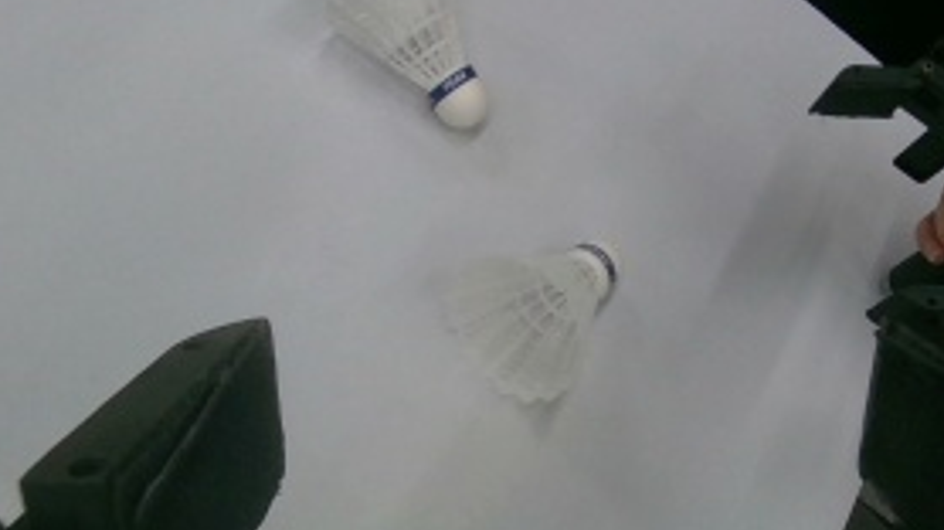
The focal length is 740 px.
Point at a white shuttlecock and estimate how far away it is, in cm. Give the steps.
Position in the image: (521, 304)
Opposite edges: (526, 259), (548, 400)
Apparent span = √((548 - 526)² + (400 - 259)²) = 143 px
True span ≈ 6.5 cm
Depth = focal length × true span / apparent span = 740 × 6.5 / 143 = 33.6 cm
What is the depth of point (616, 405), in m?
0.323
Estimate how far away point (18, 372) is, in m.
0.254
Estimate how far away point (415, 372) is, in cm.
30.0
